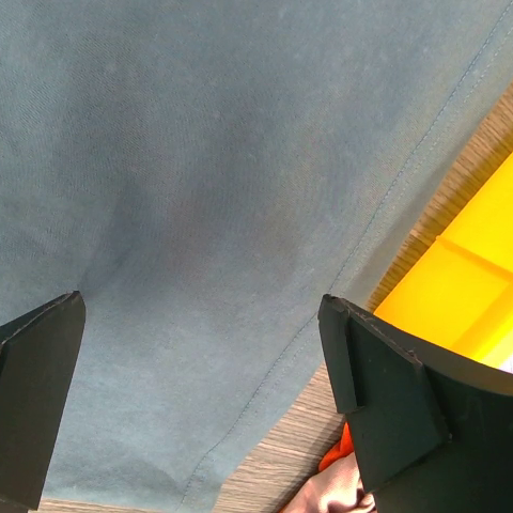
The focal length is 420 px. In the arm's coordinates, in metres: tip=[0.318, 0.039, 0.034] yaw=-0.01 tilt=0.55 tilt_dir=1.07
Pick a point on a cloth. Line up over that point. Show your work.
Cloth: at (206, 166)
Where the gripper would land: (188, 281)
Error right in the picture ≈ 0.007 m
Error up in the picture ≈ 0.046 m
Picture right, in the arm's axes = (cos(yaw), sin(yaw)) = (cos(-0.01), sin(-0.01)) = (1.000, -0.010)
Picture up, in the arm's axes = (-sin(yaw), cos(yaw)) = (0.010, 1.000)
Move = error right * picture right + error up * picture up = 0.007 * (1.000, -0.010) + 0.046 * (0.010, 1.000) = (0.007, 0.046) m
Target = tip + move = (0.318, 0.039) + (0.007, 0.046) = (0.325, 0.085) m
Distance to move = sqrt(0.007^2 + 0.046^2) = 0.047 m
Lined up already (within 0.02 m)? 0.047 >= 0.02, so no
